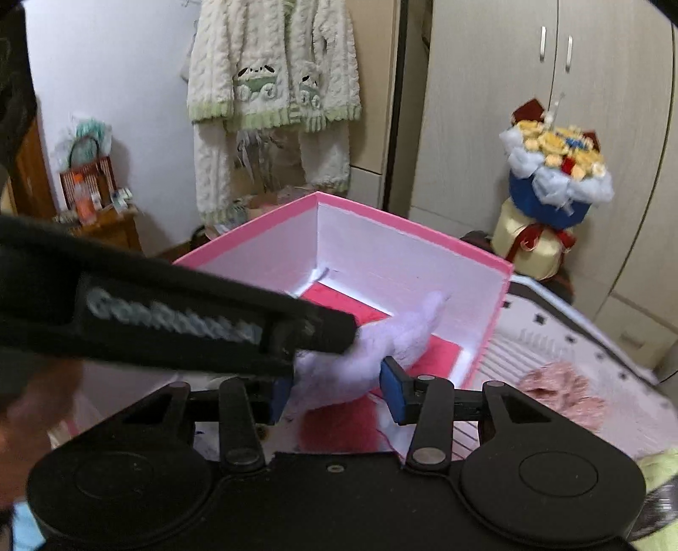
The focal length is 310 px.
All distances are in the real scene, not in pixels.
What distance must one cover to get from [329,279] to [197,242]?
1.41 metres

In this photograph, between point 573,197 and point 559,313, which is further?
point 573,197

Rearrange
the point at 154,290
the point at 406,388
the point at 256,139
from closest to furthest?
1. the point at 154,290
2. the point at 406,388
3. the point at 256,139

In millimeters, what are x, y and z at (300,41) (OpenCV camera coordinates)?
(-105, -767, 730)

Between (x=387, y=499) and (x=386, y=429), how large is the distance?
0.19 metres

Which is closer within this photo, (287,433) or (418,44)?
(287,433)

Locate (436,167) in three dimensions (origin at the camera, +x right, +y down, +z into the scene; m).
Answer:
(0.306, -0.382, 0.866)

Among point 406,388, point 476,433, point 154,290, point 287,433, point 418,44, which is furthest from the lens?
point 418,44

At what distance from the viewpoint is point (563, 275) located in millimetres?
688

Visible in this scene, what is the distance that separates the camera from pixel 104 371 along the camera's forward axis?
0.18 m

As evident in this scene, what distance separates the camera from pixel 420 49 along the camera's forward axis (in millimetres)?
870

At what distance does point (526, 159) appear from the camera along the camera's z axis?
48.0 centimetres

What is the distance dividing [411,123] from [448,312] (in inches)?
34.75

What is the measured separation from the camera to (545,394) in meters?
0.23

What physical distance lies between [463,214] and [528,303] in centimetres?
59.0

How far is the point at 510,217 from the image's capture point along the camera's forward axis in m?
0.64

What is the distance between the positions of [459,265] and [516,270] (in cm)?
52.1

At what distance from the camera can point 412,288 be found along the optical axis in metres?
0.30

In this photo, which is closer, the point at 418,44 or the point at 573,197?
the point at 573,197

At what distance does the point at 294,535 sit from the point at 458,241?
252mm

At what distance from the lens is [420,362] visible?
286 millimetres

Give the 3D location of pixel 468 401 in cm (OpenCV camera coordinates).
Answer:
(4.2, 3.4, 8.9)

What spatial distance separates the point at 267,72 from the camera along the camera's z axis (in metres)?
0.71
